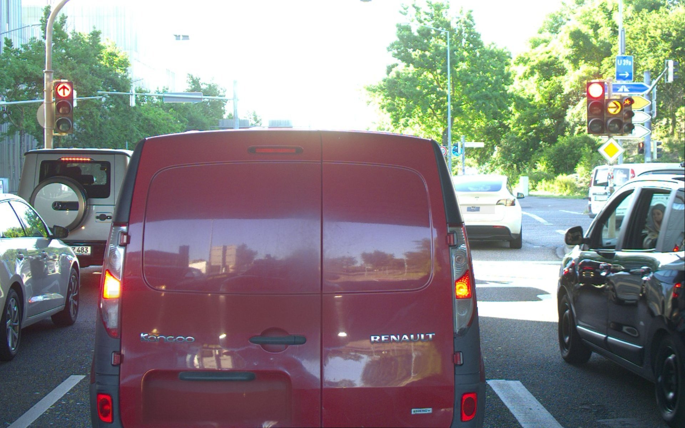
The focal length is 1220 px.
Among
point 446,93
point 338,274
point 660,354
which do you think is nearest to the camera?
point 338,274

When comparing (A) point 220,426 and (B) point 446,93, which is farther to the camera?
(B) point 446,93

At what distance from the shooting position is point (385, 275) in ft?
16.7

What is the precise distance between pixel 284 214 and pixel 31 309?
6156mm

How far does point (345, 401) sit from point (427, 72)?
68668 mm

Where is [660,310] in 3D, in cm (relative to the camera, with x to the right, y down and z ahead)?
(204, 63, 778)

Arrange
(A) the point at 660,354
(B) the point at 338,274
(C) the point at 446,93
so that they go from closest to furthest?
(B) the point at 338,274 → (A) the point at 660,354 → (C) the point at 446,93

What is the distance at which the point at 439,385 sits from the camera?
507 centimetres

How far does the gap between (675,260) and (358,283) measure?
3441 mm

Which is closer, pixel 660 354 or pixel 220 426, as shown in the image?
pixel 220 426

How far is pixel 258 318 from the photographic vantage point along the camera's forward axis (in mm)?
5083

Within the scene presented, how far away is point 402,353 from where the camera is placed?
198 inches

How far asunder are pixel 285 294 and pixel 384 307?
42 centimetres

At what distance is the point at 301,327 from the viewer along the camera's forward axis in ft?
16.6

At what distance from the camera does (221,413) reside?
5018 mm

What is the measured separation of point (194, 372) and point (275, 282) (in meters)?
0.51

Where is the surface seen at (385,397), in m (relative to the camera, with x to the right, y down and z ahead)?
(0.19, 0.78, 5.08)

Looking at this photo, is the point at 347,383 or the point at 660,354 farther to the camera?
the point at 660,354

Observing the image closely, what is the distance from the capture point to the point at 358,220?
5099 millimetres

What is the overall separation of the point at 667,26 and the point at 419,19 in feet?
46.3

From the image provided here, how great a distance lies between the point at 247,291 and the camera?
16.7 ft

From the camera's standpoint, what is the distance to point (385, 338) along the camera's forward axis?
5050mm

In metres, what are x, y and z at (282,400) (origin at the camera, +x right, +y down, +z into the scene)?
(-0.24, 0.78, 5.04)
